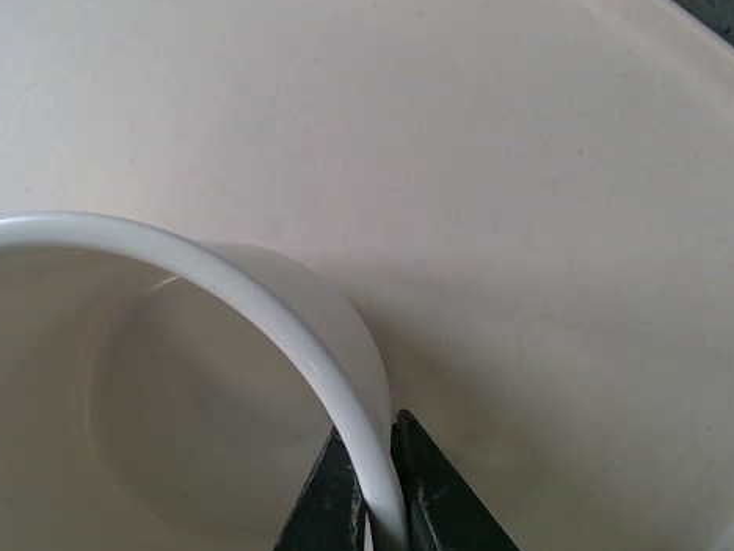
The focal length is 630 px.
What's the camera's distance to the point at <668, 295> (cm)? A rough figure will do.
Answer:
around 17 centimetres
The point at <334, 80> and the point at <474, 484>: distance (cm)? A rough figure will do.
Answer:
around 12 centimetres
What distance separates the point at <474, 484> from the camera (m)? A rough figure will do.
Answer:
around 0.17 metres
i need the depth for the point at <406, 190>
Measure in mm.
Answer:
around 177 millimetres
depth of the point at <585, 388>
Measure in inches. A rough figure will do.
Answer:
around 7 inches
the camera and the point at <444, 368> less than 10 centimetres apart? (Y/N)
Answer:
N
